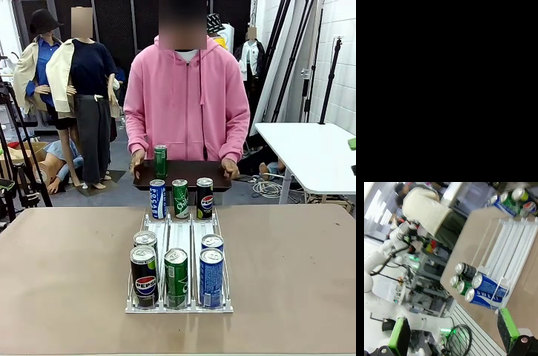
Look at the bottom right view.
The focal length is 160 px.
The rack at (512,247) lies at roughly 0.61 meters from the camera.
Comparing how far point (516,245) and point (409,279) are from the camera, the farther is point (409,279).
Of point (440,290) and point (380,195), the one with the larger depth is point (380,195).
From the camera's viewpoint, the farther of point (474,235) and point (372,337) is point (372,337).
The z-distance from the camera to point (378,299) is 0.91 meters.
